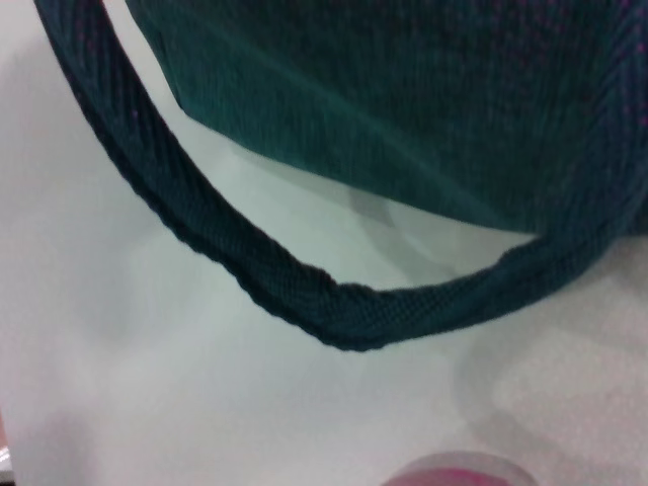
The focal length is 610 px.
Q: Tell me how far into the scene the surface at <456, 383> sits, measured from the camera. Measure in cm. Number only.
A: 21.6
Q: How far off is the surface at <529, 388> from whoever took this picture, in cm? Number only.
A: 20.8
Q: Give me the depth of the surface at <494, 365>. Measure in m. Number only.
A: 0.213
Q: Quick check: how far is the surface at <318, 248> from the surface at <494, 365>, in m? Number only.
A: 0.081
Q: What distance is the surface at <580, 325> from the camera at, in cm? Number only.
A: 20.8
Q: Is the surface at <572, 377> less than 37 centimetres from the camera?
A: Yep.
